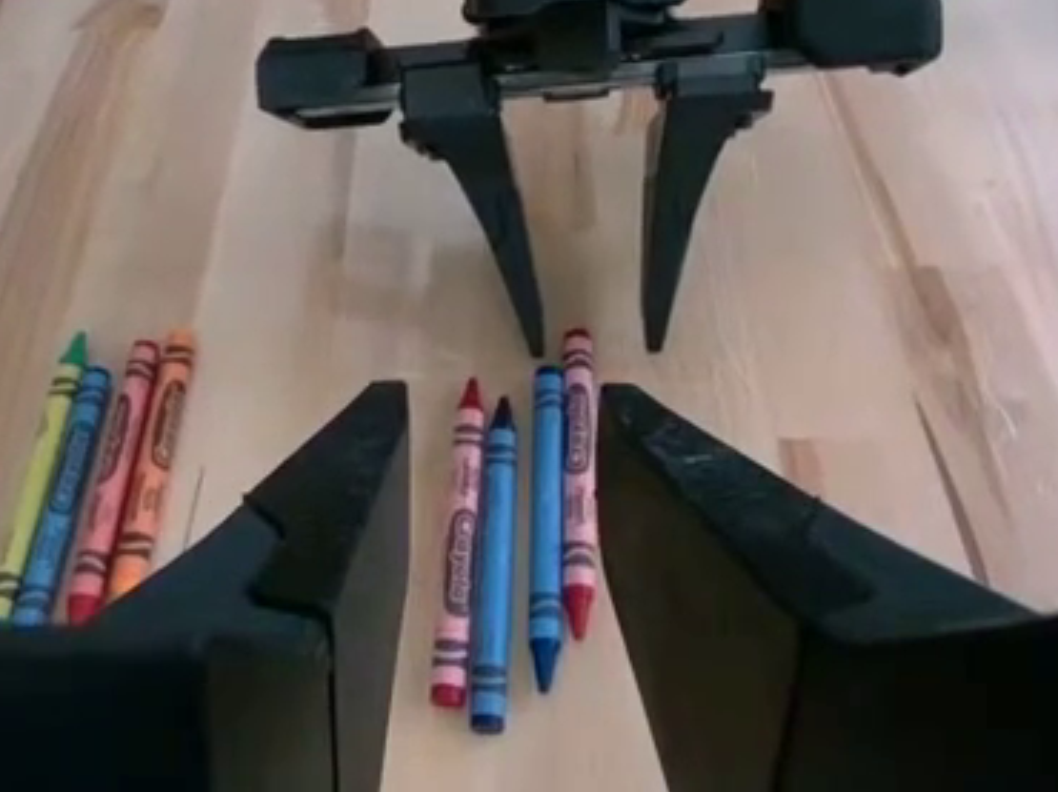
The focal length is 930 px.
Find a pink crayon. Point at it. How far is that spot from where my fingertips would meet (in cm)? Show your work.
Where the fingertips would meet: pixel (518, 436), depth ≈ 10.9 cm
Pink crayon: pixel (467, 436), depth ≈ 26.3 cm
Ahead = object depth − fingertip depth = 26.3 − 10.9 = 15.4 cm
Right of the fingertips ≈ 0.1 cm
Down from the fingertips ≈ 2.6 cm
Straight-line distance = √(ahead² + right² + down²) = √(15.4² + 0.1² + 2.6²) = 15.6 cm
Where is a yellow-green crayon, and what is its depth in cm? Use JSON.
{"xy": [1, 584], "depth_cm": 24.1}
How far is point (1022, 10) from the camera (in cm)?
38.7
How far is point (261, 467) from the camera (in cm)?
26.6
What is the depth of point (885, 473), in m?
0.260
